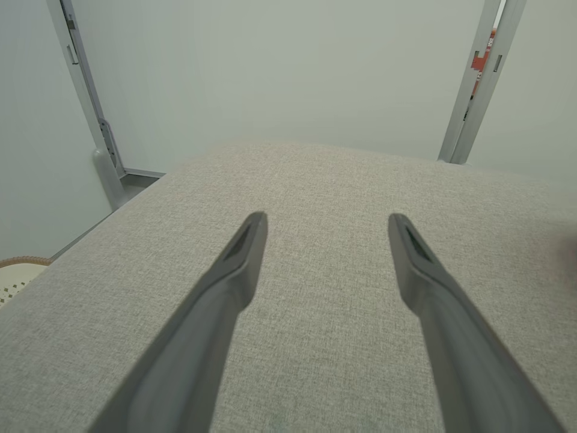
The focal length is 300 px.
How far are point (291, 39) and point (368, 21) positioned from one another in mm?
176

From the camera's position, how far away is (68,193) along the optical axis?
0.676 metres

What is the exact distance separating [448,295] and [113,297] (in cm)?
24.9

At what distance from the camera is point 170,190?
37.1 centimetres

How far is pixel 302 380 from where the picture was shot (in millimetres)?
184

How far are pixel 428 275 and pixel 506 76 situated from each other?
0.743m

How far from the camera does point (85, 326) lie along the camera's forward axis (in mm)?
221

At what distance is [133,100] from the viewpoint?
2.808 feet

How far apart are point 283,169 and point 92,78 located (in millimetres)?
782

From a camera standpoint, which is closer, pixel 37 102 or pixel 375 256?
pixel 375 256

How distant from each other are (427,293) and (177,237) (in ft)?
0.851

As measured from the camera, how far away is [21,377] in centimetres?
19.6

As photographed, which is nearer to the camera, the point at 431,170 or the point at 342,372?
the point at 342,372

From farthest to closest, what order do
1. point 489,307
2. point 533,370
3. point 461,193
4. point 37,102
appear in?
point 37,102
point 461,193
point 489,307
point 533,370

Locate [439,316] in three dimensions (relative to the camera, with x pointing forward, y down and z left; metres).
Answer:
(0.066, 0.024, -0.036)

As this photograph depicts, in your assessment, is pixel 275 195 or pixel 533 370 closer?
pixel 533 370

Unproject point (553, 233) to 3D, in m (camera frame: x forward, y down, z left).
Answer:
(0.274, 0.018, -0.276)

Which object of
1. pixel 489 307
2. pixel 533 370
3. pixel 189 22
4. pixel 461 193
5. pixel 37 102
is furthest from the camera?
pixel 189 22

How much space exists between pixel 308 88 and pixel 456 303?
2.393ft

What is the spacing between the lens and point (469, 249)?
258 mm

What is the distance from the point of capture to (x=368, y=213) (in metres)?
0.304

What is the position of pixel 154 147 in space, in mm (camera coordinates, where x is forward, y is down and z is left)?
(932, -213, 409)

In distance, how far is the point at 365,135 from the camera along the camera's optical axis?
73.9cm
